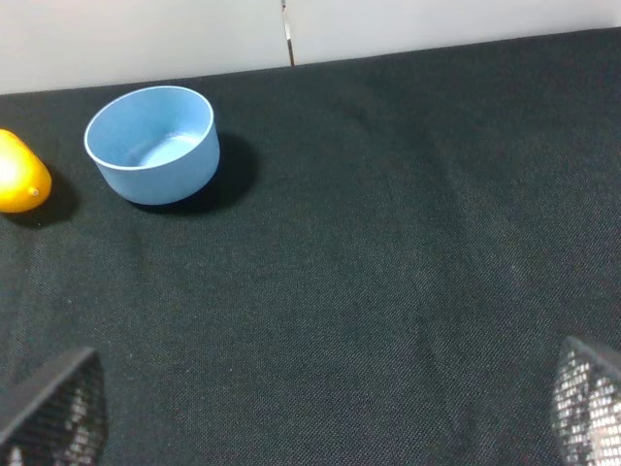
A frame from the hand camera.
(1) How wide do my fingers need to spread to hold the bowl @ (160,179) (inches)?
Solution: 3.9 in
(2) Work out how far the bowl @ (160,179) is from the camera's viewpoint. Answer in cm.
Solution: 47.8 cm
